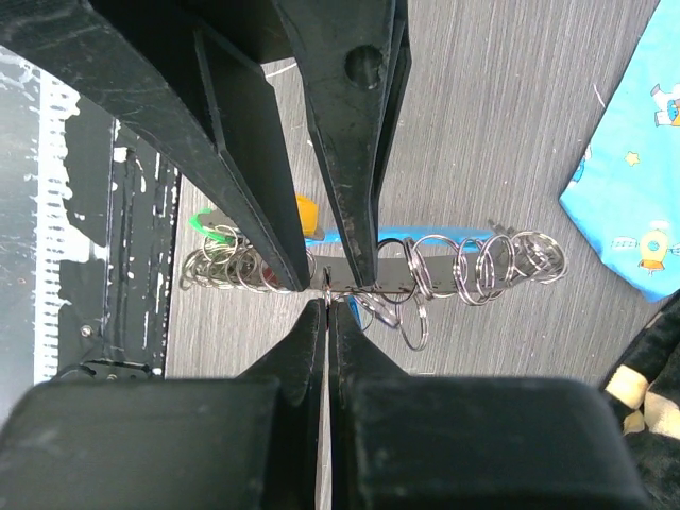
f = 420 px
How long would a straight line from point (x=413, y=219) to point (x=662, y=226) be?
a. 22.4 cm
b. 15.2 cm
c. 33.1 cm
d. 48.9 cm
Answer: a. 22.4 cm
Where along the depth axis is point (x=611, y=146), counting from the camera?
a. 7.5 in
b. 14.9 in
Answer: b. 14.9 in
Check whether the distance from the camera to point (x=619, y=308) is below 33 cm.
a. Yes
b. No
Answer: b. No
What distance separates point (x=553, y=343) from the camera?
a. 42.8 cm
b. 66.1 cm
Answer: a. 42.8 cm
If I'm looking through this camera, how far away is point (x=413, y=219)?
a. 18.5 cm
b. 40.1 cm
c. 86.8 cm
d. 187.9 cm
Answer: b. 40.1 cm
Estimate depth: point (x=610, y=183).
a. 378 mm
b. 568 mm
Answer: a. 378 mm
